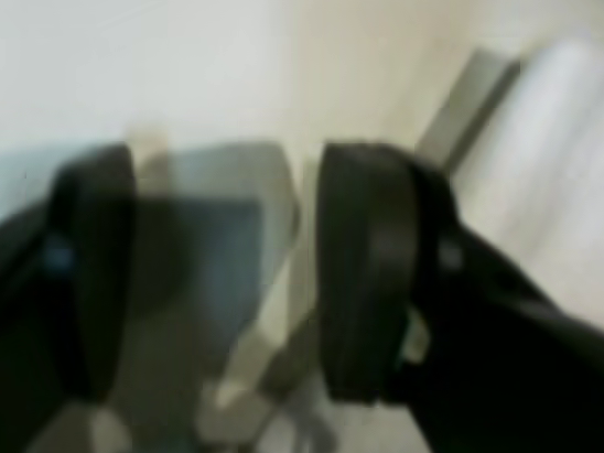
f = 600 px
Of pixel (400, 89) and pixel (575, 151), the one sitting further away is pixel (575, 151).
Between pixel (525, 110) and pixel (220, 135), the one lying at greater depth is pixel (525, 110).
Between pixel (575, 151) and pixel (233, 281), the distance is 9.3 centimetres.
Pixel (233, 281) is at a depth of 13.3 centimetres.
Pixel (482, 149) has a depth from the camera of 14.5 centimetres.
Measured from the camera, pixel (187, 160) is 12.2 centimetres away.
